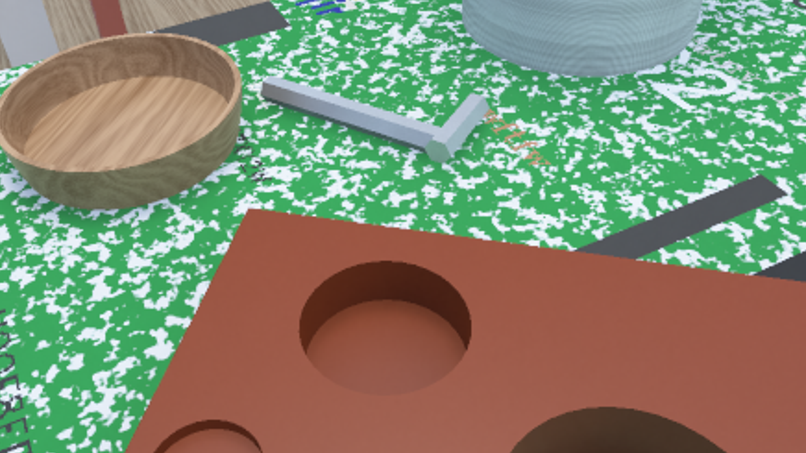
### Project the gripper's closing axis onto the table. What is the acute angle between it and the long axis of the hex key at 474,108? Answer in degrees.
32°

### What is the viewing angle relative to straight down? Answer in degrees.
47°

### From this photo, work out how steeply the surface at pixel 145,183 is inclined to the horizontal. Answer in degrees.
79°

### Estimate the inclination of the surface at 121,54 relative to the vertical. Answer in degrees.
9°

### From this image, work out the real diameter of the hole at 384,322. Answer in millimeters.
38 mm

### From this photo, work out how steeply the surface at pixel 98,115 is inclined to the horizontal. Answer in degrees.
0°

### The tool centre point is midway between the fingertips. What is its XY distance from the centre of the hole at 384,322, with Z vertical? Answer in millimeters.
61 mm

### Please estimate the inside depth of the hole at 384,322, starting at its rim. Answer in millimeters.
14 mm

